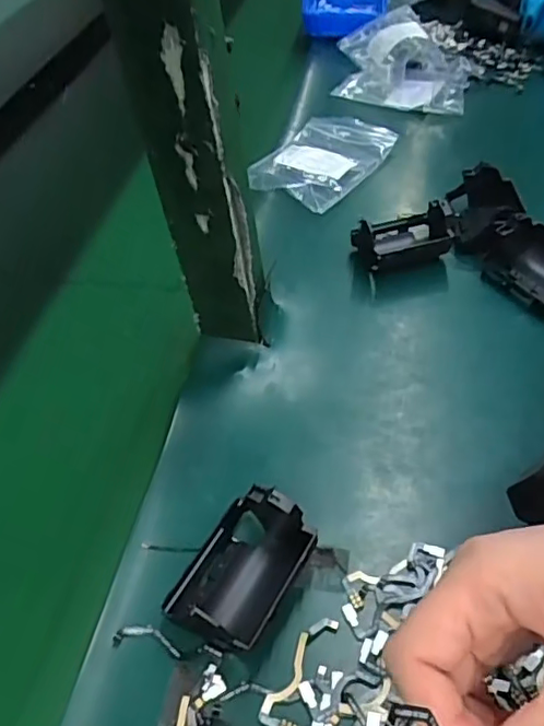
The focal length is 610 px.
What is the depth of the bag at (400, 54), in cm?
70.3
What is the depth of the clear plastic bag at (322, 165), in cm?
58.0
